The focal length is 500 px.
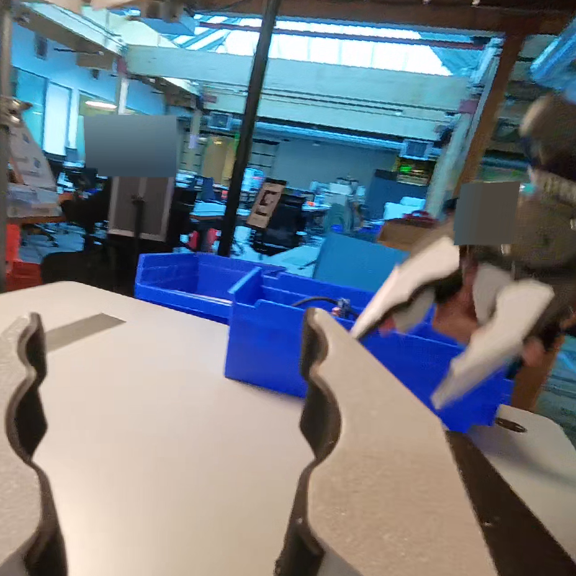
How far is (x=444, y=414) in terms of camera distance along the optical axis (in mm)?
580

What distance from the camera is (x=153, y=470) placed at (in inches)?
14.11

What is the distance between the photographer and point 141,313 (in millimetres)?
745

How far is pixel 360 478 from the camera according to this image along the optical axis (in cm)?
8.2

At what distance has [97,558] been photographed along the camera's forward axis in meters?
0.255

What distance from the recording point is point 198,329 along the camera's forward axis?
740 millimetres
